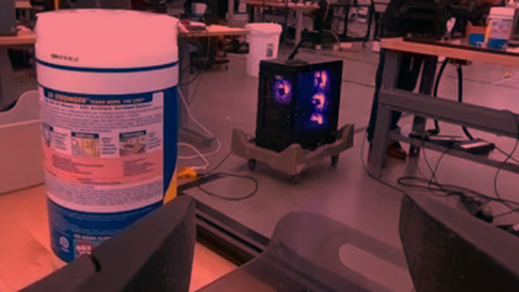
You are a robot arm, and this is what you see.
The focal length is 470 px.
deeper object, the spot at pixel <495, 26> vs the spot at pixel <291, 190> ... The spot at pixel <291, 190>.
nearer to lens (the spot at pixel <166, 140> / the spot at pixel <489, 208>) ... The spot at pixel <166, 140>.
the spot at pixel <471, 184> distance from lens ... 8.8 feet.
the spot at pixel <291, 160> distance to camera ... 8.1 feet.
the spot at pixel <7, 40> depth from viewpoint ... 8.2 feet.
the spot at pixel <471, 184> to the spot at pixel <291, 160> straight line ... 3.5 feet.
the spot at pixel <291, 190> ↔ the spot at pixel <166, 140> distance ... 7.1 feet.
